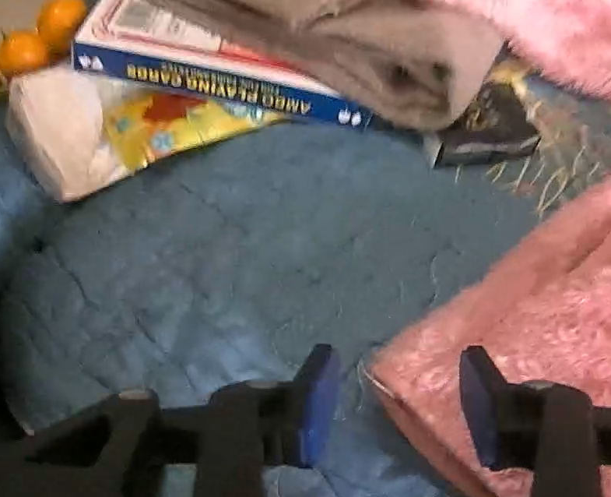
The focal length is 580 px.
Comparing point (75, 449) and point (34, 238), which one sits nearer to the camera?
point (75, 449)

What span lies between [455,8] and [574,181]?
0.134 metres

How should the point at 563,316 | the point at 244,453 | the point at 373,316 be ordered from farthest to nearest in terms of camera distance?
the point at 373,316 > the point at 563,316 > the point at 244,453

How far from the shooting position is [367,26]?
319mm

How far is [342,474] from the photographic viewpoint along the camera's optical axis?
23.4 centimetres

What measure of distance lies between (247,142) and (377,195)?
0.080 metres

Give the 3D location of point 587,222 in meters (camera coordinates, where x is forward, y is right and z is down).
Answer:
(0.264, 0.139, -0.012)

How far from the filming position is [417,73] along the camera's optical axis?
315 mm

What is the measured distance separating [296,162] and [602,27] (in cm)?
22.8

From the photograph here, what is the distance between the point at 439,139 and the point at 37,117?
23.2 cm

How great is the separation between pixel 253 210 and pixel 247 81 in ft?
0.248

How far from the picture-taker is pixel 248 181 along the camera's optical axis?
31.8 centimetres

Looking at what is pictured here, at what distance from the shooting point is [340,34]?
32.0 cm

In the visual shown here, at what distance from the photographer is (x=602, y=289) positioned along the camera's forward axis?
0.769 feet

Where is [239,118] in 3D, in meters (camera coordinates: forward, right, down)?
(0.329, -0.039, -0.074)

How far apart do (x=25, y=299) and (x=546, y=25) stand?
0.357 metres

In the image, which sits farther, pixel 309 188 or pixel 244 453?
pixel 309 188

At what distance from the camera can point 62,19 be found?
1.012 ft

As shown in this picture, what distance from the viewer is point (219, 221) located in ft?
0.997

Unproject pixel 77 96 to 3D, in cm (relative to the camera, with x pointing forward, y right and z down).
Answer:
(30.8, -13.4, -8.5)

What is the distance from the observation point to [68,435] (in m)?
0.087

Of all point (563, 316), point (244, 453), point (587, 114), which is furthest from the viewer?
point (587, 114)
